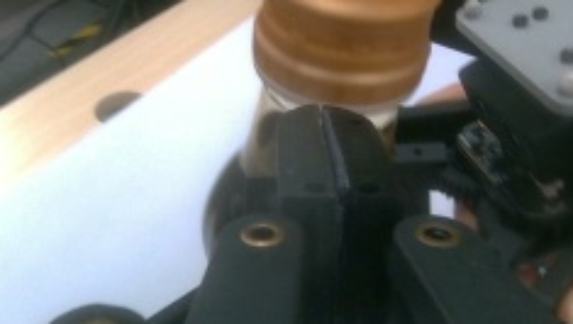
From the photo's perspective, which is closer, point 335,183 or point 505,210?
point 335,183

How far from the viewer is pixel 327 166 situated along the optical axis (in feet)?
0.294

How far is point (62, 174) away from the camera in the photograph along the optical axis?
37.7 centimetres

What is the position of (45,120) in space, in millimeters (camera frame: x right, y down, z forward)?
(-207, -36, 443)

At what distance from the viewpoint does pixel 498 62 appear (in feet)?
0.505

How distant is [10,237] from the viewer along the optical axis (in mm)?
336

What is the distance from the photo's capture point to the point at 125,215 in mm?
358

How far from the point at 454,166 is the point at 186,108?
285 mm

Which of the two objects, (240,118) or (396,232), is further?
(240,118)

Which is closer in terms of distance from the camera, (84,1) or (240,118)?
(240,118)

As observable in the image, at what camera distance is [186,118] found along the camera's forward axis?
0.433m

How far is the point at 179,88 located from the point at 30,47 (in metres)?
1.330

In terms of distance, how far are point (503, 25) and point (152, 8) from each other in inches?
54.29

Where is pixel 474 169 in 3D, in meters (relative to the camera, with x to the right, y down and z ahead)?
(0.067, 0.002, 0.193)

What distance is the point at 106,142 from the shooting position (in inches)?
15.89

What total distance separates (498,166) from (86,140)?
0.315 metres

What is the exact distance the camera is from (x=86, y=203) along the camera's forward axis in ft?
1.183

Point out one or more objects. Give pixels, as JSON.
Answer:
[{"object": "cap", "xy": [349, 23]}]
